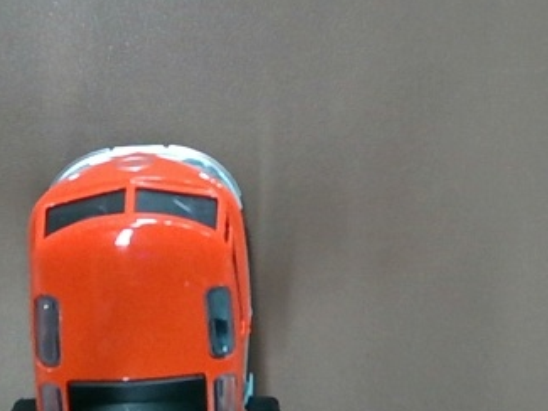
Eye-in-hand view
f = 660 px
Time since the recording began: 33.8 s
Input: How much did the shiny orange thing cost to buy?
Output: Can't tell from the photo
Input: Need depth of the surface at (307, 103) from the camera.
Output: 17.6 centimetres
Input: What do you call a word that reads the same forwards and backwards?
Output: A palindrome
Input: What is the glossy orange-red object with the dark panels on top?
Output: A toy vehicle
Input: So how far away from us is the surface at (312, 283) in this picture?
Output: 18.2 centimetres
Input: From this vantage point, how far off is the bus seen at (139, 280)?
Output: 13.0 centimetres
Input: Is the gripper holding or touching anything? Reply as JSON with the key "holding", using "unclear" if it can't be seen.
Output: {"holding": "unclear"}
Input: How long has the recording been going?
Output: 33.8 s
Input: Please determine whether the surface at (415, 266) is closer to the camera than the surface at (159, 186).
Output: No
